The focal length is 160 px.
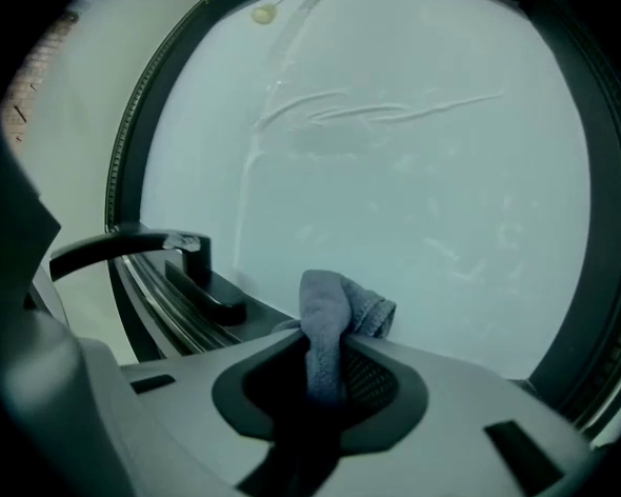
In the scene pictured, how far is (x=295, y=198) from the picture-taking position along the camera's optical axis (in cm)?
13.0

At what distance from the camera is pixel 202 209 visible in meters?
0.18

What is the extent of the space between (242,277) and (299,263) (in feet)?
0.23

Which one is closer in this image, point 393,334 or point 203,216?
point 393,334

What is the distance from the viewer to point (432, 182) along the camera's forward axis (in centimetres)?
9.0

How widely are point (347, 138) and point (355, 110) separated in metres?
0.03

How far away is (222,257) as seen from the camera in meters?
0.17

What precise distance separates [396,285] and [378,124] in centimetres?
12.4

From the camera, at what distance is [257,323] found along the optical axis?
0.435ft

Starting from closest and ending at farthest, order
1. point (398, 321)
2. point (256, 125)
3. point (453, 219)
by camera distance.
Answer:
point (453, 219), point (398, 321), point (256, 125)

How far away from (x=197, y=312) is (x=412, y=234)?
18.3cm

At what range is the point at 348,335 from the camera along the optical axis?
9.3cm

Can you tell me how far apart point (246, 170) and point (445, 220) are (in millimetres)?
178

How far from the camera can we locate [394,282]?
0.11 m

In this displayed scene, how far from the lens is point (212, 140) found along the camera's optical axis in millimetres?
162

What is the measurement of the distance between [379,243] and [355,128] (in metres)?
0.09

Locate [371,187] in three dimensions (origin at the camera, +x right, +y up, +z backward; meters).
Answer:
(0.044, 0.044, -0.107)

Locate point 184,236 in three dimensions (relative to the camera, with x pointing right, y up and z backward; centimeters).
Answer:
(-9.9, 1.0, -10.8)

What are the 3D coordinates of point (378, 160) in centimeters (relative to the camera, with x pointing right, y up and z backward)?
(4.9, 6.5, -10.2)

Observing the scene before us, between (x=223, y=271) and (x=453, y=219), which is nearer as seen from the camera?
(x=453, y=219)

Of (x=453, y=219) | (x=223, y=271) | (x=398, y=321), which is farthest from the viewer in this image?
(x=223, y=271)

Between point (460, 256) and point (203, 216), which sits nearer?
point (460, 256)

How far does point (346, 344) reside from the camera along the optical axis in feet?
0.28
